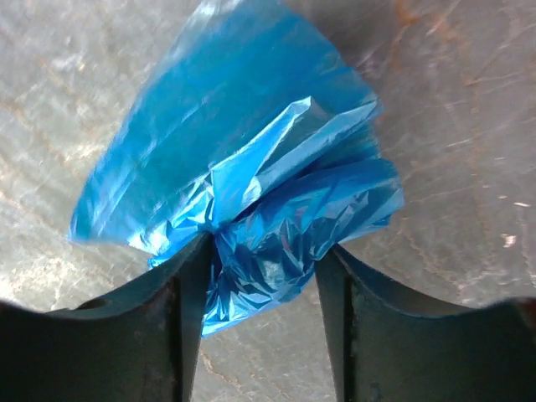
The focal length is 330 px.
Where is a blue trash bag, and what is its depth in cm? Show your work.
Position in the image: (244, 144)
Edge pixels: (140, 94), (341, 241)
Size in pixels = √((341 − 140)² + (241 − 94)²) = 249 px
Actual size ≈ 9.0 cm
Depth = focal length × actual size ÷ size in pixels = 330 × 9.0 ÷ 249 = 11.9 cm
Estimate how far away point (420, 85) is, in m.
0.129
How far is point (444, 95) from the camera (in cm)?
13.1
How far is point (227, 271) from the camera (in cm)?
12.7
